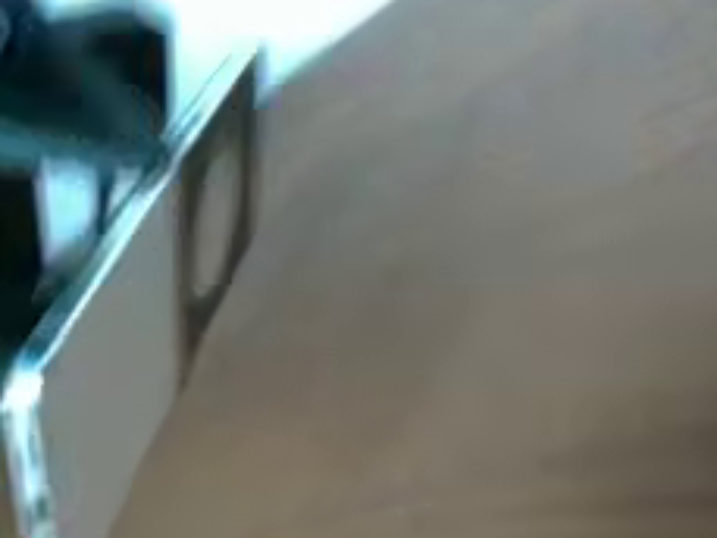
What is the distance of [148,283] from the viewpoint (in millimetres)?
239

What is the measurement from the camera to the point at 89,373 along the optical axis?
0.696ft

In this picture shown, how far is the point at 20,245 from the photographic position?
1.046ft

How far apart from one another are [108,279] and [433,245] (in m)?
0.29

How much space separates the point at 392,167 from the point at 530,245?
150mm

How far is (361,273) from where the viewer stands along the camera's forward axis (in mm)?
531

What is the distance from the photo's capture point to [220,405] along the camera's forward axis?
581 millimetres

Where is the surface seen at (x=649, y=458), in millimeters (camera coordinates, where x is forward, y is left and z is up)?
(329, -90, -60)

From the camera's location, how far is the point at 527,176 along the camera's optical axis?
1.508 feet

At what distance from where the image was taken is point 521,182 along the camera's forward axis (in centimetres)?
46.2

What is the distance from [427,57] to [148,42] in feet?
0.96

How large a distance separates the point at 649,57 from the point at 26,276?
0.27 m

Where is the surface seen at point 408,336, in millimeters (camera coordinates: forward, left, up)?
(466, -21, -31)

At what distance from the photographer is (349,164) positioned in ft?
2.01

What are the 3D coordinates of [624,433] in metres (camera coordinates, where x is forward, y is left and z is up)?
(0.343, -0.085, -0.054)

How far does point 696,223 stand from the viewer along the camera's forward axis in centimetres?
36.9

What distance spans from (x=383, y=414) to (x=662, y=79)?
177mm
